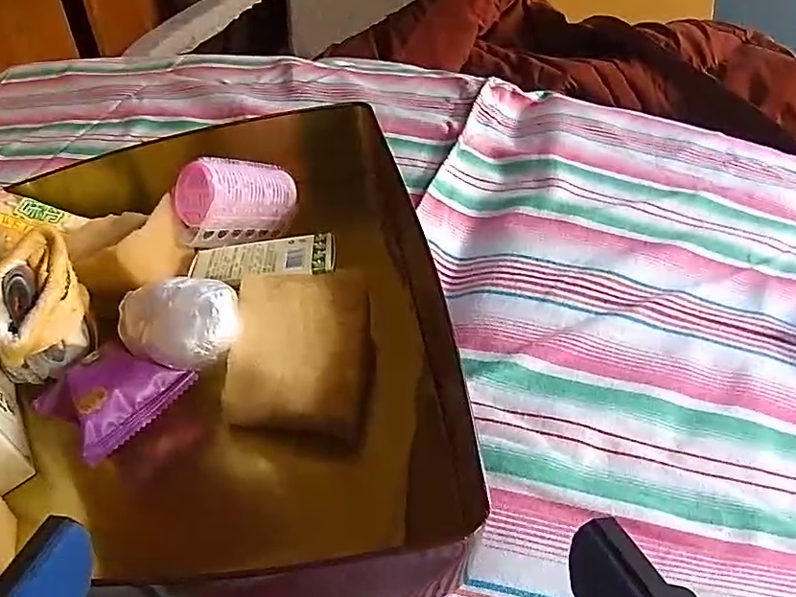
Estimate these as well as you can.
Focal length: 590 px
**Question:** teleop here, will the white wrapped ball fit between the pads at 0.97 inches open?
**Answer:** no

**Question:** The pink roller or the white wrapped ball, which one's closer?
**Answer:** The white wrapped ball, it seems.

